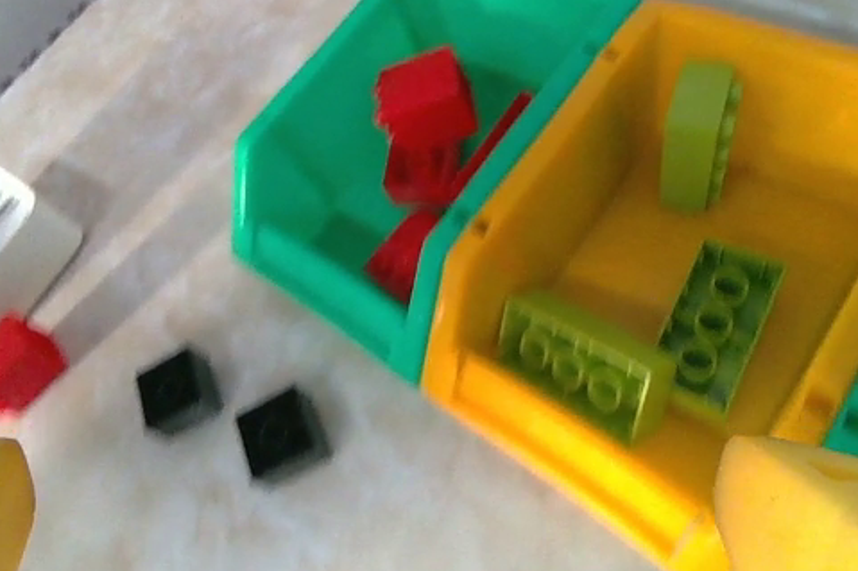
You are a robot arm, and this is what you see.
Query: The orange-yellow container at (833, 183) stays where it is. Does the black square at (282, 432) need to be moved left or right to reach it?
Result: Right
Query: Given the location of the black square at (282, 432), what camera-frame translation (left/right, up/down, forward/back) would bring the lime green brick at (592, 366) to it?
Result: Left: 4.7 inches, down: 1.5 inches and forward: 1.7 inches
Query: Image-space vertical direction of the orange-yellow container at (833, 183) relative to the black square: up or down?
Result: Up
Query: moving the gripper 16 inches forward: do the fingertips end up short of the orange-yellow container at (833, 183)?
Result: No
